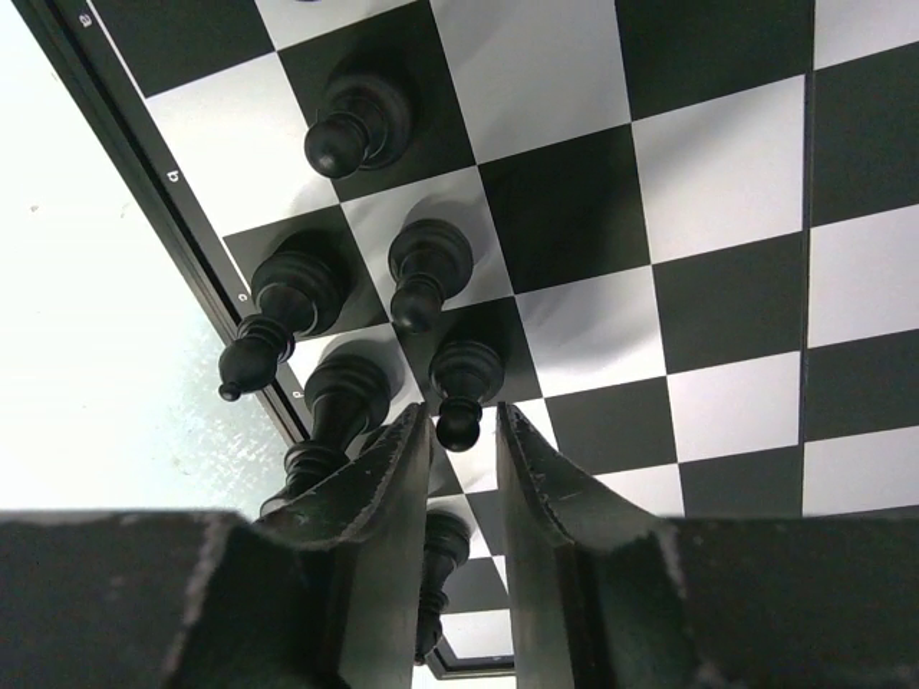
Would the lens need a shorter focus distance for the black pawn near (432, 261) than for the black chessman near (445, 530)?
Yes
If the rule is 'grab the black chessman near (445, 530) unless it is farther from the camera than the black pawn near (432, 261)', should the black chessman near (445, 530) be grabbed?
No
